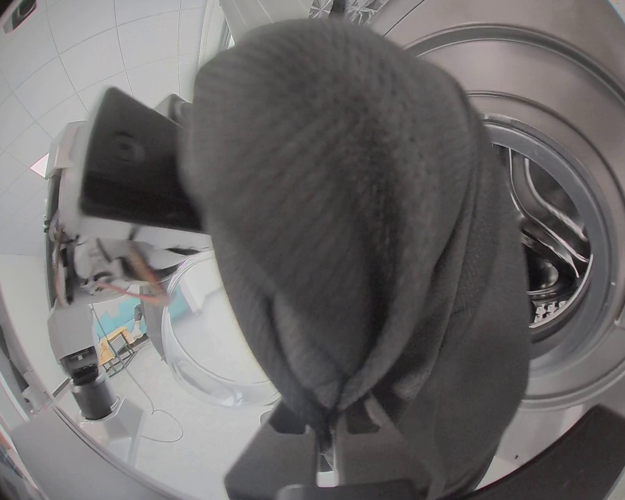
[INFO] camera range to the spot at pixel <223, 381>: 350 mm
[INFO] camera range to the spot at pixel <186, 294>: 328 mm
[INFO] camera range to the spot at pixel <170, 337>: 302 mm
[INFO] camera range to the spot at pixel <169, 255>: 79 mm
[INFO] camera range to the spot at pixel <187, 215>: 65 mm
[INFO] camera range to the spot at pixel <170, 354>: 281 mm
